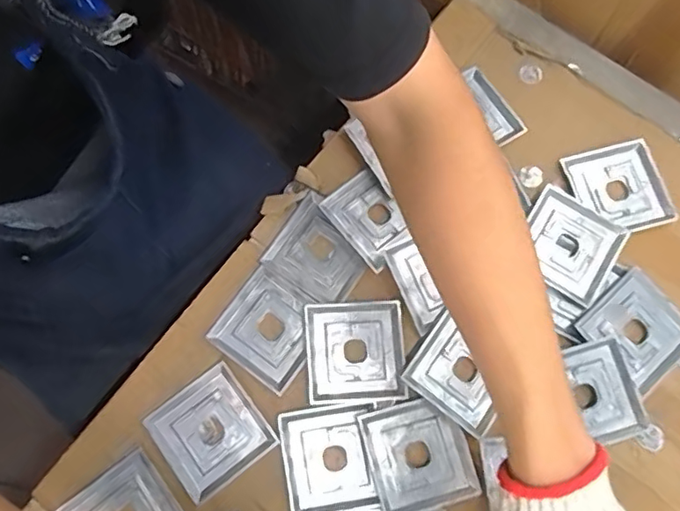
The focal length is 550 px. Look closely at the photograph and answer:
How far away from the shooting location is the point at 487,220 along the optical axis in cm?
32.4

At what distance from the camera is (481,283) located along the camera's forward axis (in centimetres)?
32.6

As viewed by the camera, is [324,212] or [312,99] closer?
[324,212]

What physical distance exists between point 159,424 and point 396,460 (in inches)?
8.38

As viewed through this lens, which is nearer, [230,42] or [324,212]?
[324,212]

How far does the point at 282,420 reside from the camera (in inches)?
19.22

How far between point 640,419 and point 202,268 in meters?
0.426

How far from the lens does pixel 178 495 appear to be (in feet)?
1.527

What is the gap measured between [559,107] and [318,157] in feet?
0.848

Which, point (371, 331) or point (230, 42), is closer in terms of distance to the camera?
point (371, 331)

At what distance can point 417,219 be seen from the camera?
35.3 cm

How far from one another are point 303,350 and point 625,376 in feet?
0.952

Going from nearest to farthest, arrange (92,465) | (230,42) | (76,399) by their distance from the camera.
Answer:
1. (92,465)
2. (76,399)
3. (230,42)

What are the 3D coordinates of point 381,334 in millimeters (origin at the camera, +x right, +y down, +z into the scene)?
(38, 74, 516)

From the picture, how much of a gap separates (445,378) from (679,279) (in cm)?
25.2

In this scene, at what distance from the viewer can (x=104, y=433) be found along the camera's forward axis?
18.65 inches

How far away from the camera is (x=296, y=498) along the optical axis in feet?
1.553

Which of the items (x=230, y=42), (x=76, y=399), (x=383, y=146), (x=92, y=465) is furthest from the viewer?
(x=230, y=42)

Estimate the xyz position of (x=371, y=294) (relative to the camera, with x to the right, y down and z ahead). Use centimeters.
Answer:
(2.9, 3.7, 52.4)

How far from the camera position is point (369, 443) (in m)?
0.487

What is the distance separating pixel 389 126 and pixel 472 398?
27.8cm

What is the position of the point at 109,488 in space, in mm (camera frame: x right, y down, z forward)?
(-200, 202, 461)

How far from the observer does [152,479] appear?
467 millimetres
